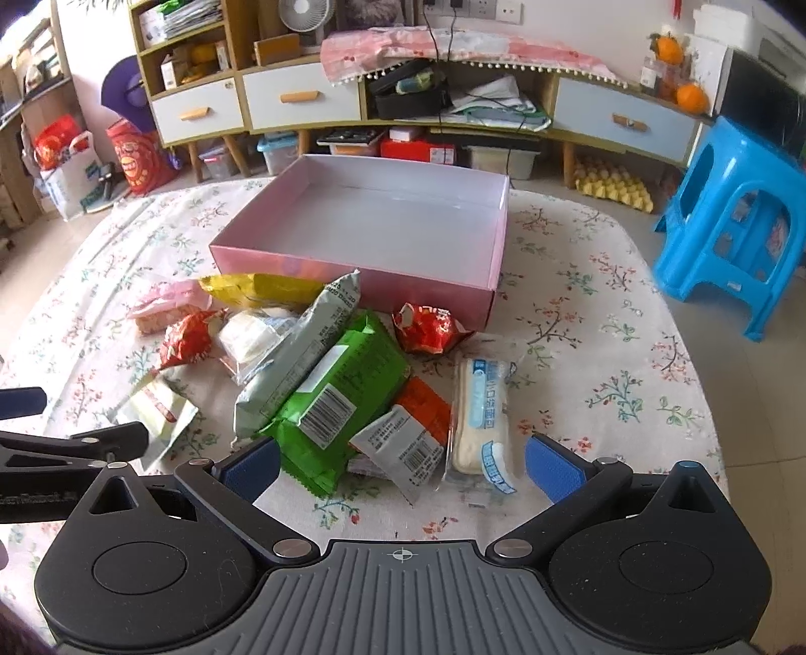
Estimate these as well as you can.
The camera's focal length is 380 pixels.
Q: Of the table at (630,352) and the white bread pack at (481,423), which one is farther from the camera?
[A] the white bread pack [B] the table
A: [B] the table
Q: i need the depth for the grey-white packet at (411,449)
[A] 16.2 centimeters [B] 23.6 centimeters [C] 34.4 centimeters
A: [B] 23.6 centimeters
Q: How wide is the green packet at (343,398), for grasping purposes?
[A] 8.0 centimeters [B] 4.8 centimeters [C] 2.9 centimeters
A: [B] 4.8 centimeters
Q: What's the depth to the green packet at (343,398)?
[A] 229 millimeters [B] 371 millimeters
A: [A] 229 millimeters
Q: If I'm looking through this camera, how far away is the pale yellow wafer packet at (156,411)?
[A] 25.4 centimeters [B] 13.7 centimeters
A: [A] 25.4 centimeters
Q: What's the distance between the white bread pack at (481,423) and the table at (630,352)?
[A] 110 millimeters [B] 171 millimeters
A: [B] 171 millimeters
